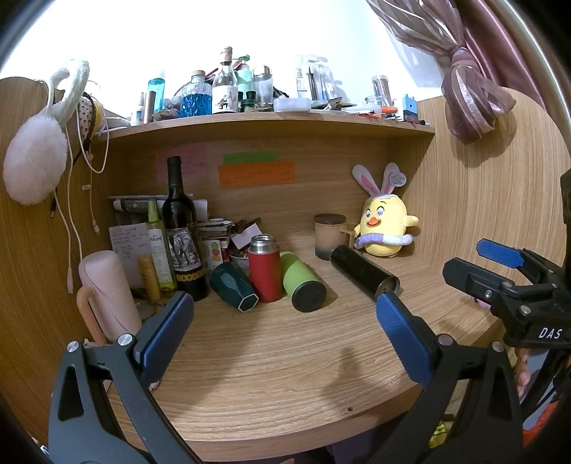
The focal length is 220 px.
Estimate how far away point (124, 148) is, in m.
0.39
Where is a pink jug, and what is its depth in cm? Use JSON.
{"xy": [108, 295], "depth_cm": 23.9}
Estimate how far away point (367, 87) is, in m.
0.58
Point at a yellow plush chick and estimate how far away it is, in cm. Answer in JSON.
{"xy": [383, 224], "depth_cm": 54.2}
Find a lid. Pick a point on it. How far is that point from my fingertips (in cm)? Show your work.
Where the fingertips would meet: at (284, 288), depth ≈ 13.1 cm
Lid: at (330, 219), depth ≈ 58.2 cm
Forward = object depth - fingertip depth = 58.2 - 13.1 = 45.1 cm
Right of the fingertips ≈ 12.2 cm
Down from the fingertips ≈ -6.7 cm
Straight-line distance = sqrt(forward^2 + right^2 + down^2) = sqrt(45.1^2 + 12.2^2 + (-6.7)^2) = 47.2 cm
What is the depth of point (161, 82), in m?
0.35
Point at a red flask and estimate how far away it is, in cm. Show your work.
Position in the image: (264, 268)
Edges: (249, 269), (280, 266)
Span in pixels = sqrt((280 - 249)^2 + (269 - 266)^2) = 31 px
Physical span ≈ 5.9 cm
Depth = focal length * physical span / span in pixels = 220 * 5.9 / 31 = 41.9 cm
